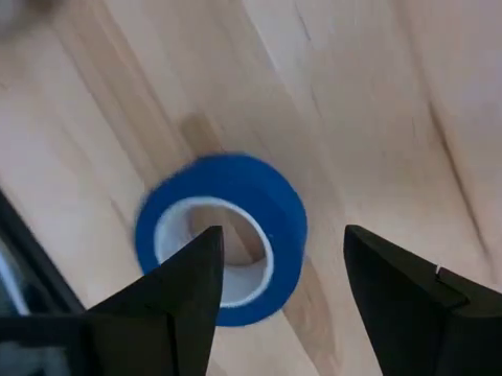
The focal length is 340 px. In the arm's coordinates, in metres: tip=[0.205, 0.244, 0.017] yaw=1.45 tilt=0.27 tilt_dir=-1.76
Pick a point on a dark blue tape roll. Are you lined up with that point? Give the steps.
Dark blue tape roll: pixel (222, 239)
Where the gripper would land: (306, 212)
Error right in the picture ≈ -0.018 m
Error up in the picture ≈ 0.008 m, ignoring height (the point only appears below the landing spot because of the viewpoint)
Picture right, in the arm's axes = (cos(yaw), sin(yaw)) = (cos(1.45), sin(1.45)) = (0.121, 0.993)
Picture up, in the arm's axes = (-sin(yaw), cos(yaw)) = (-0.993, 0.121)
Move = error right × picture right + error up × picture up = -0.018 × (0.121, 0.993) + 0.008 × (-0.993, 0.121) = (-0.010, -0.017) m
Target = tip + move = (0.205, 0.244) + (-0.010, -0.017) = (0.195, 0.227) m
Length of the move = √((-0.010)² + (-0.017)²) = 0.01972 m
Lined up (within 0.02 m)? 0.01972 < 0.02, so yes
